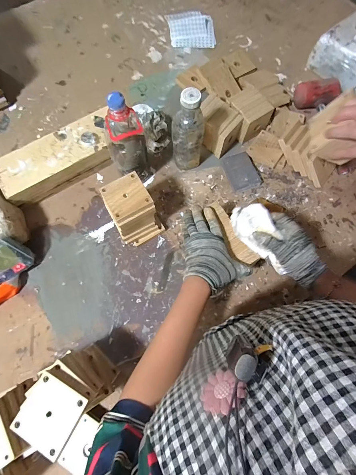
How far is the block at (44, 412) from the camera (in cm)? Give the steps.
Edges: (65, 384), (30, 446)
Actual size ≈ 10.2 cm
Size in the image = √((65 - 30)² + (446 - 384)²) = 71 px
Focal length ≈ 240 px
Distance from the camera = focal length × actual size / size in the image = 240 × 10.2 / 71 = 34.5 cm
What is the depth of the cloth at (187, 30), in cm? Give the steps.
Edges: (169, 29), (214, 29)
Actual size ≈ 14.6 cm
Size in the image = 214 - 169 = 45 px
Distance from the camera = focal length × actual size / size in the image = 240 × 14.6 / 45 = 77.9 cm
